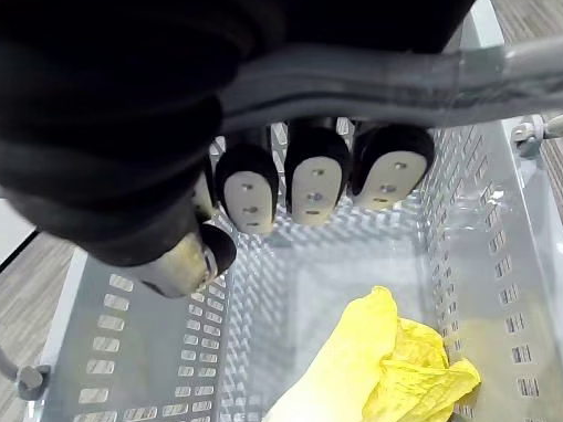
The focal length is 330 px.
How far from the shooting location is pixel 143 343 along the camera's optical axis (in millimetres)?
229

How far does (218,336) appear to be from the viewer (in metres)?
0.33

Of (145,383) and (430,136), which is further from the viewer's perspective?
(145,383)

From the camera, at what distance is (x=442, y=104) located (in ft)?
0.22

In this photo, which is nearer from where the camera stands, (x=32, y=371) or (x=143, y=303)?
(x=32, y=371)

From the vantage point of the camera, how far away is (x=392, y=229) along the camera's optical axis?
0.36m

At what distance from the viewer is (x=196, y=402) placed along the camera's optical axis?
11.02 inches

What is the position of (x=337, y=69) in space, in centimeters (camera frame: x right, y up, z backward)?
(1.0, 2.6, -6.5)

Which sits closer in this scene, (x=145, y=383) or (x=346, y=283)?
(x=145, y=383)

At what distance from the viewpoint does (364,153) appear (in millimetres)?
85

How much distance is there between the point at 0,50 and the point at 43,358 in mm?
188

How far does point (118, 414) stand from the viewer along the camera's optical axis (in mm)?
198

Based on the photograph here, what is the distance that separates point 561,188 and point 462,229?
0.59 metres

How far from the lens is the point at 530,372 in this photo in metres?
0.13

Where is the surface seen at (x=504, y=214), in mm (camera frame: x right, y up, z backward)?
(102, -2, -165)

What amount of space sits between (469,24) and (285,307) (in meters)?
0.27

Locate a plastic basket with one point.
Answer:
[124,401]

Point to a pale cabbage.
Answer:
[343,401]

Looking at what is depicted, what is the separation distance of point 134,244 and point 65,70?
0.03 meters
